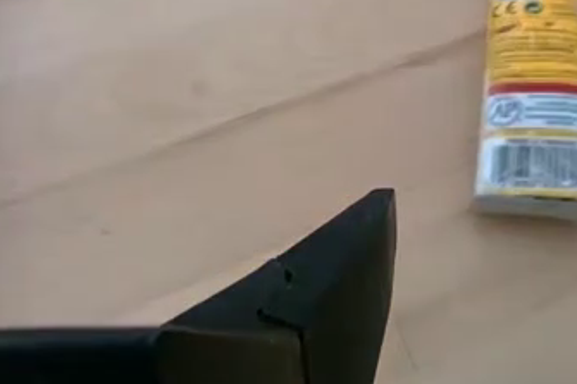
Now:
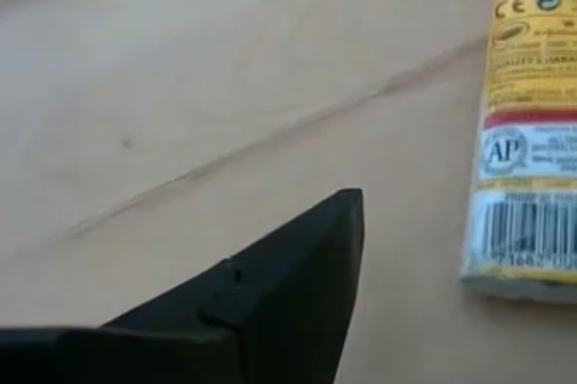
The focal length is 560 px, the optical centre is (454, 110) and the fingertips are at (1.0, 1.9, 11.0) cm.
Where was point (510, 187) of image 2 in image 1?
[510, 135]
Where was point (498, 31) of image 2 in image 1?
[496, 26]
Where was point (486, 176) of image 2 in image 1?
[492, 127]
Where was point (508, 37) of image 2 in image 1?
[505, 31]
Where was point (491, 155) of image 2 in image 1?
[495, 113]
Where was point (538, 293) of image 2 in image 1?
[528, 207]
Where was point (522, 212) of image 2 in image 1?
[519, 152]
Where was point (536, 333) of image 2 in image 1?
[525, 238]
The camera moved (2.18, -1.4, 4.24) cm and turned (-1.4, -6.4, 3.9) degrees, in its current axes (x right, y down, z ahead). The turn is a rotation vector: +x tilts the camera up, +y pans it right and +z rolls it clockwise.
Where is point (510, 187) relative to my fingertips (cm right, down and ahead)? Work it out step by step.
Match in image 1: (510, 135)
Lens distortion: small
Corrected for the turn = (510, 135) rotated by (1.4, 6.4, -3.9) degrees = (575, 116)
Shift in y = 116 − 187 = -71 px
Pixels from centre = 116 − 110 = 6 px
Depth = (focal length × move down − pixels from centre × move ahead) ÷ shift = (560 × (-1.4) − 6 × 4.24) ÷ (-71) = (-784 − 25.44) ÷ (-71) = -809.44 ÷ (-71) = 11.4 cm
Right of the camera = (x − centre x) × depth ÷ focal length = (510 − 454) × 11.4 ÷ 560 = 1.1 cm
Down from the camera = (y − centre y) × depth ÷ focal length = (187 − 110) × 11.4 ÷ 560 = 1.6 cm
From the fingertips = (right, down, depth) − fingertips = (1.1, 1.6, 11.4) − (1.0, 1.9, 11.0) = (0.1, -0.3, 0.4) cm
Would the fingertips close on that exact spot? maybe
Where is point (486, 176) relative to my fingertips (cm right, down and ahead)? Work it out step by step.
Match in image 1: (492, 127)
Lens distortion: small
Corrected for the turn = (492, 127) rotated by (1.4, 6.4, -3.9) degrees = (556, 109)
Shift in x = 556 − 486 = 70 px
Pixels from centre = 556 − 454 = 102 px
Depth = (focal length × move right − pixels from centre × move ahead) ÷ shift = (560 × 2.18 − 102 × 4.24) ÷ 70 = (1220.8 − 432.48) ÷ 70 = 788.32 ÷ 70 = 11.3 cm
Right of the camera = (x − centre x) × depth ÷ focal length = (486 − 454) × 11.3 ÷ 560 = 0.6 cm
Down from the camera = (y − centre y) × depth ÷ focal length = (176 − 110) × 11.3 ÷ 560 = 1.3 cm
From the fingertips = (right, down, depth) − fingertips = (0.6, 1.3, 11.3) − (1.0, 1.9, 11.0) = (-0.4, -0.6, 0.3) cm
Would the fingertips close on that exact spot? maybe
